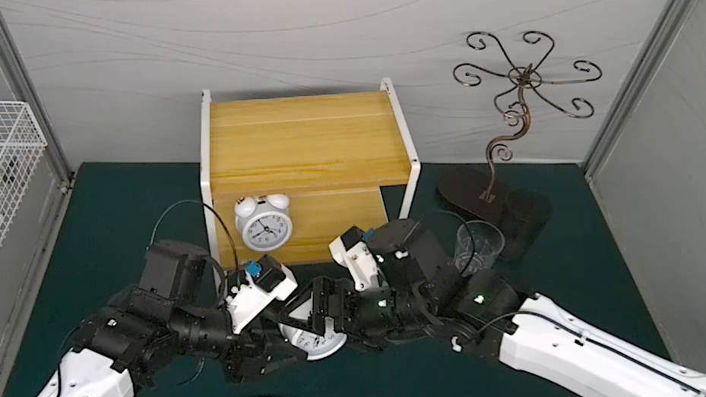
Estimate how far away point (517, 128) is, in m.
1.009
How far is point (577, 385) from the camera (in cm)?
49.5
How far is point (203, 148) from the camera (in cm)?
76.6
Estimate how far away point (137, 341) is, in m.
0.539
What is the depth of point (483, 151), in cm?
109.9
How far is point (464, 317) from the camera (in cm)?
53.3
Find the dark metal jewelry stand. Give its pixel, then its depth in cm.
(520, 216), 100.6 cm
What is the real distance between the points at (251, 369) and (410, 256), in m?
0.233
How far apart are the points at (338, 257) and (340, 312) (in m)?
0.098
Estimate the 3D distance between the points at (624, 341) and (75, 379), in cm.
49.2
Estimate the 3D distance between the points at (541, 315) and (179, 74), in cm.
82.1
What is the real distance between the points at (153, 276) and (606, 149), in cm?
103.8
